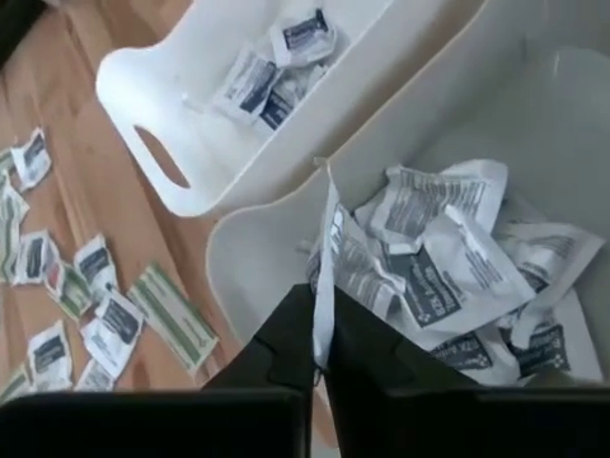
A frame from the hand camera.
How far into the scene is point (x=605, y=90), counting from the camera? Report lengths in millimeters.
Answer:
186 millimeters
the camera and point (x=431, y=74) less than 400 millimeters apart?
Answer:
yes
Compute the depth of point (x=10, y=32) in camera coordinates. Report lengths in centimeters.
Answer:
45.6 centimeters
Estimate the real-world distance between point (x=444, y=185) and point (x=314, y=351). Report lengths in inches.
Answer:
5.5 inches
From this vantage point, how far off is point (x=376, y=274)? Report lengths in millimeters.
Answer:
197 millimeters
